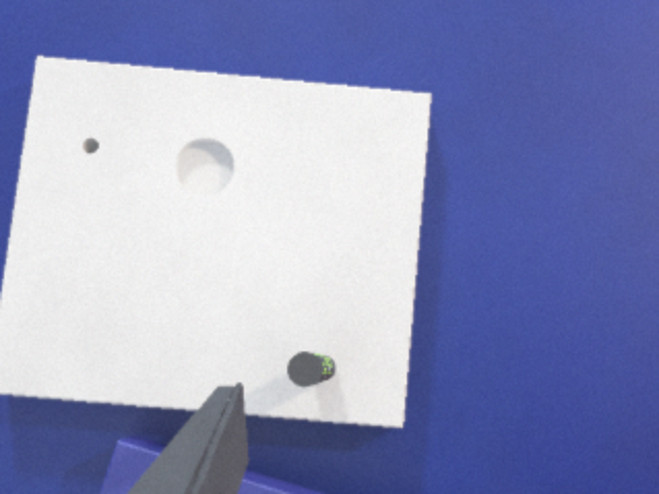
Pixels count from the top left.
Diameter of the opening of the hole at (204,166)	0.6 inches
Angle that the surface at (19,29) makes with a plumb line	90 degrees
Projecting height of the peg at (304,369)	2.5 inches
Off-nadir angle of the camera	8 degrees
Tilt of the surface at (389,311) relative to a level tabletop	0 degrees
